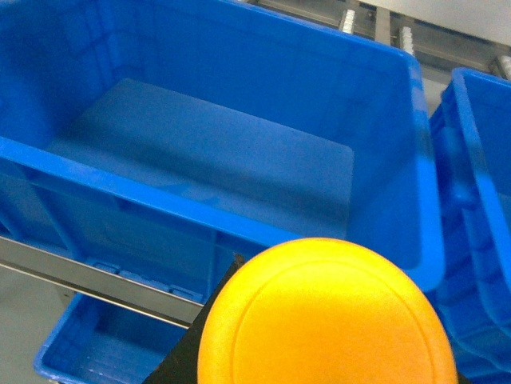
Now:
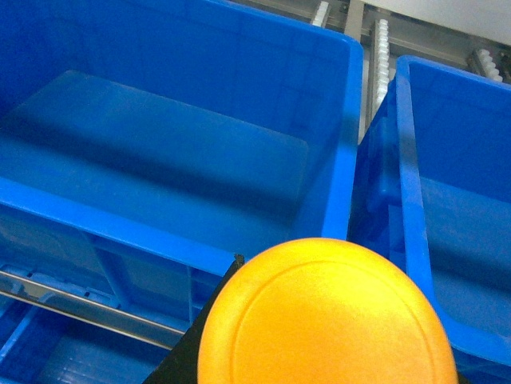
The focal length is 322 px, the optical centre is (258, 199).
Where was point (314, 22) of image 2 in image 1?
[343, 30]
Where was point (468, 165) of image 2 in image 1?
[508, 171]
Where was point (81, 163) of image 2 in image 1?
[146, 167]
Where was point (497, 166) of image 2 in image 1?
out of view
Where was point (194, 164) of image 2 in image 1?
[249, 168]
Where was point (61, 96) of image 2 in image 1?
[120, 103]
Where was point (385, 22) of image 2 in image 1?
[408, 29]
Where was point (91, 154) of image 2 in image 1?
[154, 159]
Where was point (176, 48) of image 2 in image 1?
[234, 58]
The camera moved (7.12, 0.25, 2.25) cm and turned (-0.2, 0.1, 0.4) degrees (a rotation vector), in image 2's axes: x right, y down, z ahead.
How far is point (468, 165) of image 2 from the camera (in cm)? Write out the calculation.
In image 1: (508, 171)
Lens distortion: small
Without the rotation = (508, 171) rotated by (0.2, -0.1, -0.4) degrees = (507, 168)
Parallax in x = 507 - 468 = 39 px
Pixels from centre = 507 - 258 = 249 px
Depth = (focal length * move right - pixels from centre * move ahead) / parallax = (322 * 7.12 - 249 * 2.25) / 39 = (2292.64 - 560.25) / 39 = 1732.39 / 39 = 44.4 cm
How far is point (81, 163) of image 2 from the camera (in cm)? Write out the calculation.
In image 1: (146, 167)
Lens distortion: small
Without the rotation = (146, 167) rotated by (0.2, -0.1, -0.4) degrees = (145, 167)
Parallax in x = 145 - 81 = 64 px
Pixels from centre = 145 - 258 = -113 px
Depth = (focal length * move right - pixels from centre * move ahead) / parallax = (322 * 7.12 - (-113) * 2.25) / 64 = (2292.64 - (-254.25)) / 64 = 2546.89 / 64 = 39.8 cm
